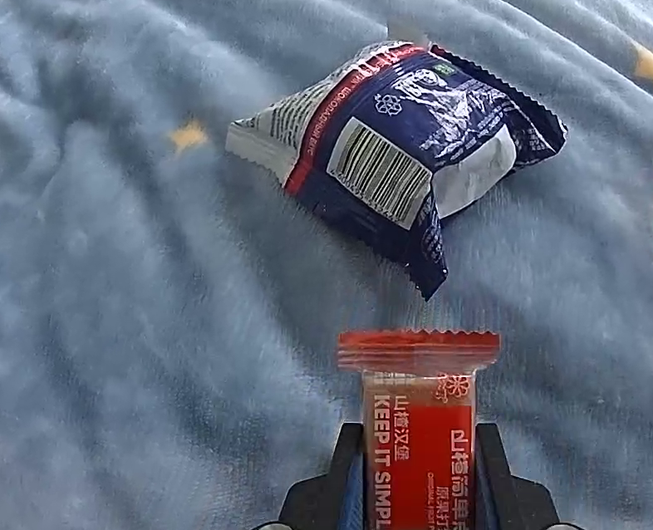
**Question:** How far does pixel (651, 134) lie from the point of view of this shot? Measure in metres. Tell me briefly.
**Answer:** The depth of pixel (651, 134) is 0.183 m.

**Question:** Who's closer to the camera, pixel (571, 208) or pixel (32, 468)? Tell me briefly.
**Answer:** In the depth comparison of pixel (571, 208) and pixel (32, 468), the closer one is pixel (32, 468).

**Question:** Please determine how far apart pixel (32, 468) and pixel (421, 49) are. Measure in metres. Tell me briefly.
**Answer:** Straight-line distance, pixel (32, 468) to pixel (421, 49): 0.175 m.

**Question:** Between pixel (571, 208) and pixel (392, 21), what's the distance? Measure in metres. Tell me briefly.
**Answer:** A straight line from pixel (571, 208) to pixel (392, 21) would be 0.114 m long.

**Question:** Estimate the extra distance from the camera to pixel (392, 21) compared with pixel (421, 49). Measure in metres. Tell me briefly.
**Answer:** The extra depth of pixel (392, 21) over pixel (421, 49) is 0.049 m.

